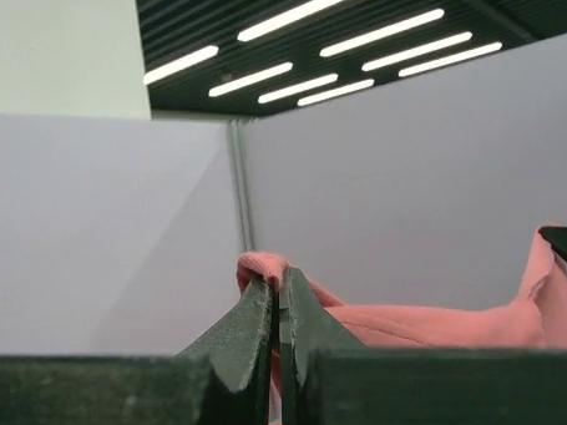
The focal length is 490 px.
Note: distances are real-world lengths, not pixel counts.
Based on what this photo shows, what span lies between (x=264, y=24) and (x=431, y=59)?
1.466m

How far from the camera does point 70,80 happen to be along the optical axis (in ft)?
3.655

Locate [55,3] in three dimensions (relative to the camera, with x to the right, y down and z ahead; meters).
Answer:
(-0.513, -0.471, 1.098)

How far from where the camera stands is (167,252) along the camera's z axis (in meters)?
1.147

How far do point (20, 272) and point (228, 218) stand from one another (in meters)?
0.536

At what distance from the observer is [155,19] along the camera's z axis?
2867 millimetres

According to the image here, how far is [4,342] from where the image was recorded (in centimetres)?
86.5

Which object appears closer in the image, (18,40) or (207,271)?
(18,40)

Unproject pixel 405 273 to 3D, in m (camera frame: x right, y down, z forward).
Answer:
(0.266, 0.133, 1.063)

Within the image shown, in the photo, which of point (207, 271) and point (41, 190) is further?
point (207, 271)

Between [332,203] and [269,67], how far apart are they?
2.682 meters

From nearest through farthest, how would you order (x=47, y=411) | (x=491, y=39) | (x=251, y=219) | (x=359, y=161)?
(x=47, y=411) → (x=359, y=161) → (x=251, y=219) → (x=491, y=39)

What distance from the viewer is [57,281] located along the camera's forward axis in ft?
3.106

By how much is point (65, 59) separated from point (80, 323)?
0.592 m

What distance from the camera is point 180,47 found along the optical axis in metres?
3.224

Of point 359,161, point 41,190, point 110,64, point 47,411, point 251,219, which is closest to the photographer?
point 47,411

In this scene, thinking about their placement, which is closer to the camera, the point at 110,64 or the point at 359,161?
the point at 359,161

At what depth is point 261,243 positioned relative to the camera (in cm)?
133.3

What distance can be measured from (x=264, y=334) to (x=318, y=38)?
3499 millimetres

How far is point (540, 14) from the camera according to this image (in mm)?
3365

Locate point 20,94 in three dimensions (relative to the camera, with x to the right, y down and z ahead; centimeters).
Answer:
(-55.4, -24.9, 103.0)

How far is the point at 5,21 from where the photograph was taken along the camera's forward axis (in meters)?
1.018

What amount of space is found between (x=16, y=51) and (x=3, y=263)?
0.462 meters
